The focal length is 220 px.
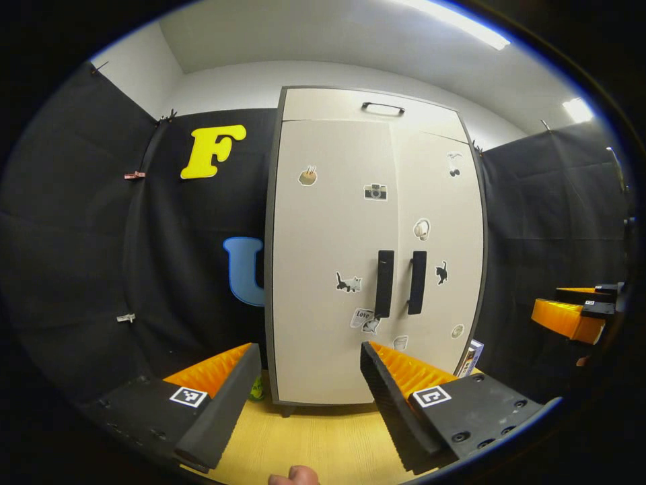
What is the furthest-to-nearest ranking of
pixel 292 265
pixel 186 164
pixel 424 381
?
pixel 186 164 > pixel 292 265 > pixel 424 381

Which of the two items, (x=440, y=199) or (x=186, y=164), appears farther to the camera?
(x=186, y=164)

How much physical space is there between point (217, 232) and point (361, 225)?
25.61 inches

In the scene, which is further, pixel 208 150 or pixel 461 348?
pixel 208 150

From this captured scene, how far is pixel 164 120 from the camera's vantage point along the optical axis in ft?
2.568

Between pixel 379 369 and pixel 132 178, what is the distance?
3.834 ft

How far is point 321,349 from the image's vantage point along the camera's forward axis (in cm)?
41.6

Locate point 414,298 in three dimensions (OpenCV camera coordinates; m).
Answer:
(0.187, 0.129, 0.398)

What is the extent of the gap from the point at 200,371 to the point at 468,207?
578mm

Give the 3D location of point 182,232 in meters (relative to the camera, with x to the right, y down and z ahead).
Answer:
(-0.604, -0.052, 0.783)

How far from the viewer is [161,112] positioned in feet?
2.552

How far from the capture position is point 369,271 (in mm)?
425

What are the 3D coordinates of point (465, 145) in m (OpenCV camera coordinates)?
(0.405, -0.305, 0.446)

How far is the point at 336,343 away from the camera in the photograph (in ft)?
1.371

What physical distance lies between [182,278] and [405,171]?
903mm

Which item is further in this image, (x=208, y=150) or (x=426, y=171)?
(x=208, y=150)

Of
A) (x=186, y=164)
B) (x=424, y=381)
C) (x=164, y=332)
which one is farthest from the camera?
(x=186, y=164)

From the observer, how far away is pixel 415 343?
1.383 feet

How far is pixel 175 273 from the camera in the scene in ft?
2.431

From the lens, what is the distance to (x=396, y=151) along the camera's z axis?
436 millimetres

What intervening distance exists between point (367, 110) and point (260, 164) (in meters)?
0.583

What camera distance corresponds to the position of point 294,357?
1.353ft

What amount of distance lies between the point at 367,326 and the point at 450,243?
28.1cm
